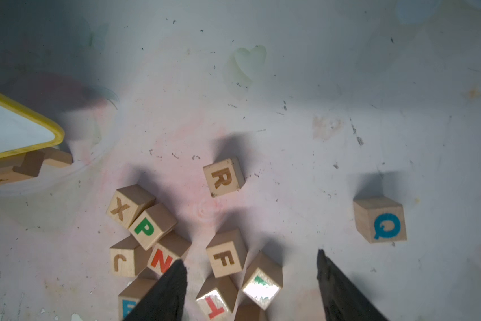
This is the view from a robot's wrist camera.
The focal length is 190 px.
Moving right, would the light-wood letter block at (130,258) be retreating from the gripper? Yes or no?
No
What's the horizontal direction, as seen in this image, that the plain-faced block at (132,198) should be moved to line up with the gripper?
Right
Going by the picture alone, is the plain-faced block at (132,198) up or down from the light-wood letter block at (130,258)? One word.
Up
